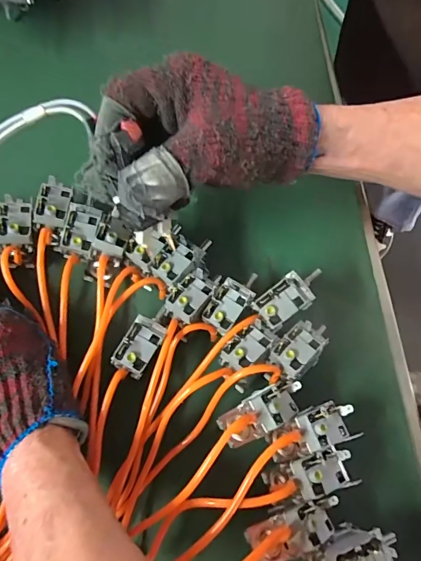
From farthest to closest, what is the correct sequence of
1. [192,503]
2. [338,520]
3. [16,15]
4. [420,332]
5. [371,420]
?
[420,332] > [16,15] > [371,420] > [338,520] > [192,503]

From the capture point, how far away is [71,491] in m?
0.211

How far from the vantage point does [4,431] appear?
228mm

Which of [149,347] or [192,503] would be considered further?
[149,347]

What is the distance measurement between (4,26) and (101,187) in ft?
0.919

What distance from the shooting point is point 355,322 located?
1.074ft

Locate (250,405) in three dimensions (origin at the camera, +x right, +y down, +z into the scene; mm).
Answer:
(26, 81, 258)

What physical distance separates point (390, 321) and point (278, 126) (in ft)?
0.612

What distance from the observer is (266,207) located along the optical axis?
36.0 centimetres

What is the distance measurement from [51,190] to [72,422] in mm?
175

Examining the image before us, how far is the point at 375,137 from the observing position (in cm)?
27.4

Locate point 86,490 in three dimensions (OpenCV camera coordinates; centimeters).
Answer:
(-6.8, 11.5, 21.6)

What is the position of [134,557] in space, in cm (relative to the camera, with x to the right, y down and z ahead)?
(-3.7, 13.7, 19.5)

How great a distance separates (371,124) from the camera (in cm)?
27.1

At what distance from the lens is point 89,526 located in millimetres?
198

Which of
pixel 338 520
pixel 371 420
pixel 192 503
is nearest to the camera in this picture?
pixel 192 503

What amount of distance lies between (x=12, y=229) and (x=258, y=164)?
0.187 meters

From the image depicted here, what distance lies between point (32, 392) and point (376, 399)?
0.247 m

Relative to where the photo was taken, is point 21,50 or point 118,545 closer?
point 118,545

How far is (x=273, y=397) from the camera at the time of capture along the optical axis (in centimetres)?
25.6

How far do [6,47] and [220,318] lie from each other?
0.385 meters

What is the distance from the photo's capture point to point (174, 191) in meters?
0.241

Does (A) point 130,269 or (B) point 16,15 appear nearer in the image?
(A) point 130,269
